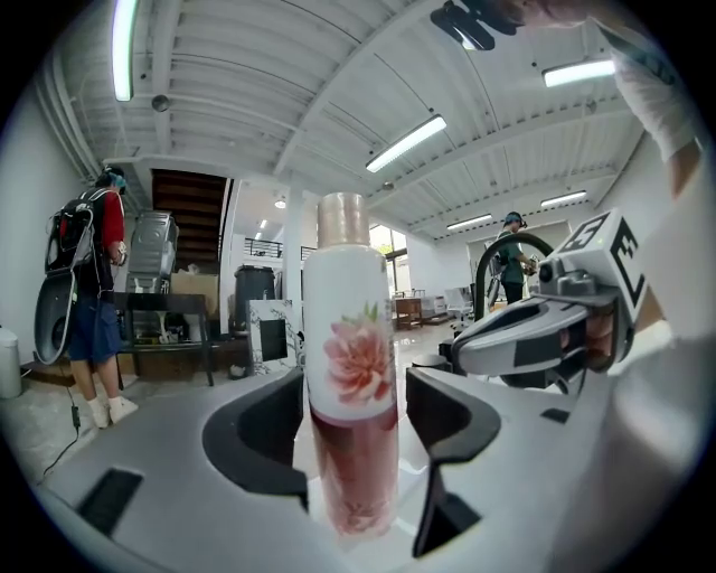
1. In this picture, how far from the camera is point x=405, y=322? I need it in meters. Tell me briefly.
Looks like 4.1 m.
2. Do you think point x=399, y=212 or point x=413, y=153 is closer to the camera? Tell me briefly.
Going with point x=413, y=153.
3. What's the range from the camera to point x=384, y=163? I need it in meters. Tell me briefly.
Roughly 2.0 m from the viewpoint.
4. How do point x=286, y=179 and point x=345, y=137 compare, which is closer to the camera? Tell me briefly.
Point x=345, y=137.
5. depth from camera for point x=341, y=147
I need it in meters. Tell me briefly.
About 2.1 m from the camera.
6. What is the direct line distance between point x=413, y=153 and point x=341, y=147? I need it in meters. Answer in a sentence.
That's roughly 1.1 m.
